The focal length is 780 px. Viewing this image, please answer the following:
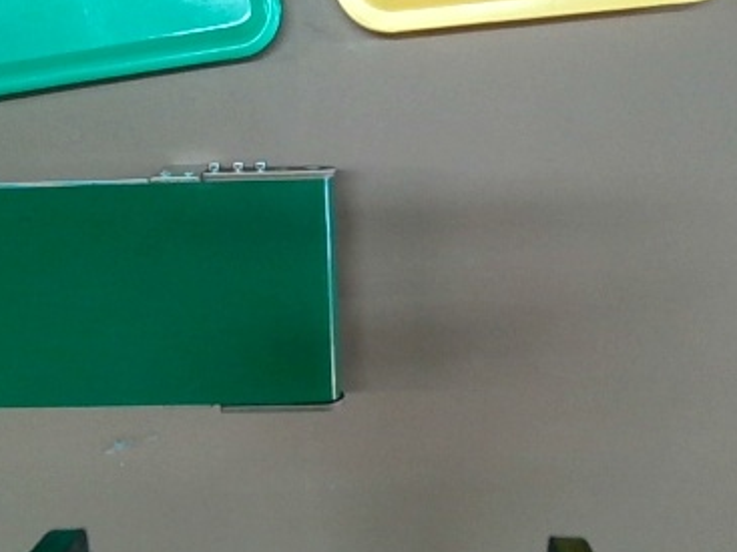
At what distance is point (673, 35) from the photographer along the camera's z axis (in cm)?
51.9

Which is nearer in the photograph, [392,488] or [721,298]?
[721,298]

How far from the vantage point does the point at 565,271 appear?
0.565 m

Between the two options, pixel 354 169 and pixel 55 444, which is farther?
pixel 55 444

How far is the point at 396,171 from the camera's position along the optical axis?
0.547 metres

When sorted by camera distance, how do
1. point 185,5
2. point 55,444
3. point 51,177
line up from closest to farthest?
point 185,5 → point 51,177 → point 55,444

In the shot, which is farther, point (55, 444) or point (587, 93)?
point (55, 444)

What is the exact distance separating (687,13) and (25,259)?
0.464 metres

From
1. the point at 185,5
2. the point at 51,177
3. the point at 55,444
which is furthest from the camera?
the point at 55,444

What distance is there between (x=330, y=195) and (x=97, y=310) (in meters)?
0.169

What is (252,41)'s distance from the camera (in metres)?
0.502

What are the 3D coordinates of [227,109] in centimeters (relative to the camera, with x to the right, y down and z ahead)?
(-9.7, -11.5, 53.8)

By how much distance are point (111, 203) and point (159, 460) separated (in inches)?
8.99

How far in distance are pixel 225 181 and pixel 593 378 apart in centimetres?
31.1

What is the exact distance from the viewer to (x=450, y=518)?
0.623 m

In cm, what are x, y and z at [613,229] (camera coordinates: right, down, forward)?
(17.6, -3.3, 55.6)

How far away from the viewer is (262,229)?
0.490 m

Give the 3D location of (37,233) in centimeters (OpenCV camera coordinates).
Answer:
(-20.9, -2.7, 49.1)

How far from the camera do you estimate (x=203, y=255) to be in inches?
19.47

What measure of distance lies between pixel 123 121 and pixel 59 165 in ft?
0.188

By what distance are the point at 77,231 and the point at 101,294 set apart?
0.043 meters

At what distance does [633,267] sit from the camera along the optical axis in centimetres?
56.4

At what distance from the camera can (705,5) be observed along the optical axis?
0.513 metres
